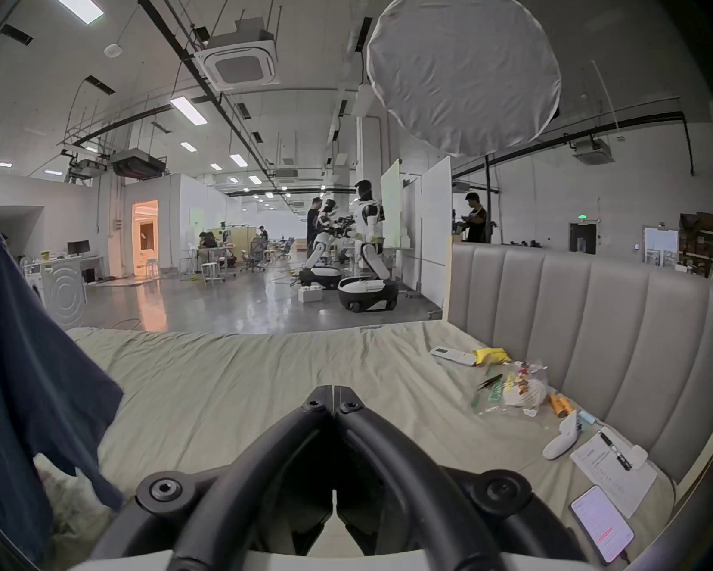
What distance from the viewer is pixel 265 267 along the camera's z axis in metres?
6.261

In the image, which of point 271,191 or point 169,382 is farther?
point 271,191

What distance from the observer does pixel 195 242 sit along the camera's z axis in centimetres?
589.9

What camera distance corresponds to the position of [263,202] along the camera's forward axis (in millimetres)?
6688

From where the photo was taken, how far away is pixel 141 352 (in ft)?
2.021

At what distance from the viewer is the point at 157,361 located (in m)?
0.586

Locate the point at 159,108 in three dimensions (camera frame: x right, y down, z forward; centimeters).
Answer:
(-379.4, -353.5, 286.0)

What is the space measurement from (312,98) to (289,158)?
2.321m

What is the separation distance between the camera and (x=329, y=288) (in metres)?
3.904

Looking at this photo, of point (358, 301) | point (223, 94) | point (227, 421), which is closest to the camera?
point (227, 421)

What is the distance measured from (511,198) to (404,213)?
4988 mm

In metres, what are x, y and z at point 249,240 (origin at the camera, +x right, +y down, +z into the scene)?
(-2.960, -1.272, 6.313)

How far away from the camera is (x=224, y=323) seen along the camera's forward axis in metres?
2.469

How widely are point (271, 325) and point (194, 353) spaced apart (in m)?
1.839

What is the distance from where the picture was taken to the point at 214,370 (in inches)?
23.61

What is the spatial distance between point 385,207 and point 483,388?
12.964 ft

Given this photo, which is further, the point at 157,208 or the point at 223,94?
the point at 157,208

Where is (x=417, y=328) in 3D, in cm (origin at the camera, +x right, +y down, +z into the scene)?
(25.4, 17.6, 98.7)

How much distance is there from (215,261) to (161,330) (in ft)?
11.549

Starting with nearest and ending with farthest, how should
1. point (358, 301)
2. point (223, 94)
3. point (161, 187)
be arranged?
point (358, 301), point (223, 94), point (161, 187)

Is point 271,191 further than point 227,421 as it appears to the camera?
Yes

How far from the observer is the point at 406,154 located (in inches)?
242.29

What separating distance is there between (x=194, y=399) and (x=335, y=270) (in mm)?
3627
